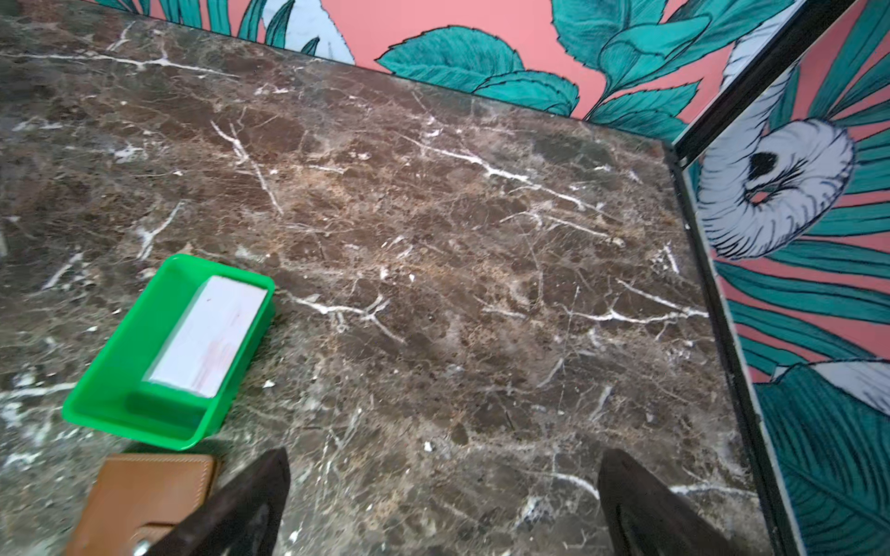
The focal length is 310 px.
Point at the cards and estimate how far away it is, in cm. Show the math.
Pixel: (206, 337)
Opposite edges: (179, 321), (237, 350)
Span in pixels = sqrt((237 - 179)^2 + (350 - 321)^2) = 65 px
Real span: about 5.3 cm
Distance from the camera = focal length * real span / span in pixels = 310 * 5.3 / 65 = 25.3 cm
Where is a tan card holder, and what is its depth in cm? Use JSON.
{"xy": [144, 495], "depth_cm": 22.2}
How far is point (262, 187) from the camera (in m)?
0.361
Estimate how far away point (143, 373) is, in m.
0.258
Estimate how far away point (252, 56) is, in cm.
45.5
